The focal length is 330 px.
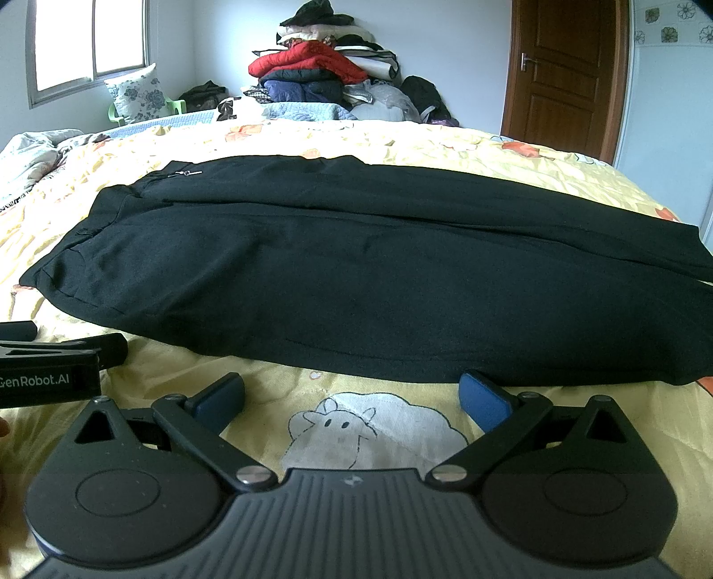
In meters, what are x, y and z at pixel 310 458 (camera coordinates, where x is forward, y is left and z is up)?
(0.117, 0.018, -0.061)

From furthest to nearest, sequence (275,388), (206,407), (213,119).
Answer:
1. (213,119)
2. (275,388)
3. (206,407)

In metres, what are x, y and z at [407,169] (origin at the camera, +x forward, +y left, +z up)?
(0.351, -0.058, 0.146)

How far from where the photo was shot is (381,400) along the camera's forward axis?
13.9cm

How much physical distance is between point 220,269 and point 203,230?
0.071m

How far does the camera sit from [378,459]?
0.116 meters

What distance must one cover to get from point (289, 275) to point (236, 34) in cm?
291.9

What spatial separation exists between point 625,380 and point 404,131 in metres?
0.580

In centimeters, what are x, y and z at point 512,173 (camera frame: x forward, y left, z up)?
(39.8, -21.6, 17.4)

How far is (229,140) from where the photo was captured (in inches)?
22.05

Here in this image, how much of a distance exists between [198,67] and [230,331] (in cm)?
317.4

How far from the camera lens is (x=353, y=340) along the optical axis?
16.4 centimetres

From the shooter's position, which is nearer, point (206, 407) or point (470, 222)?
point (206, 407)

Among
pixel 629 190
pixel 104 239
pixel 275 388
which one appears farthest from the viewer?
pixel 629 190

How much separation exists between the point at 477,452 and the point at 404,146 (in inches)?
19.66

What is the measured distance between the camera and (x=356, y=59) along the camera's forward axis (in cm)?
163.8

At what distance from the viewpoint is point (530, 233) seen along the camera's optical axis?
0.814ft

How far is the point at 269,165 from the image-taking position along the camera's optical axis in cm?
32.9

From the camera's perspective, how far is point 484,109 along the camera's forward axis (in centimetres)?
196.1

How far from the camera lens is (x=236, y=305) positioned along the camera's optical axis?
0.178 metres

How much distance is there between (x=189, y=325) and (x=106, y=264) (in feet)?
0.431

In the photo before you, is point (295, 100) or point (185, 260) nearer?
point (185, 260)

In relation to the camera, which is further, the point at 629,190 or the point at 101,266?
the point at 629,190
